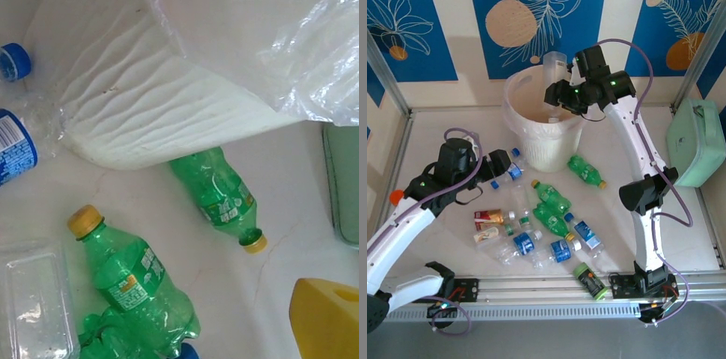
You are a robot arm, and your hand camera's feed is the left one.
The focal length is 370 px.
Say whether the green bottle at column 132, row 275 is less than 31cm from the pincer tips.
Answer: yes
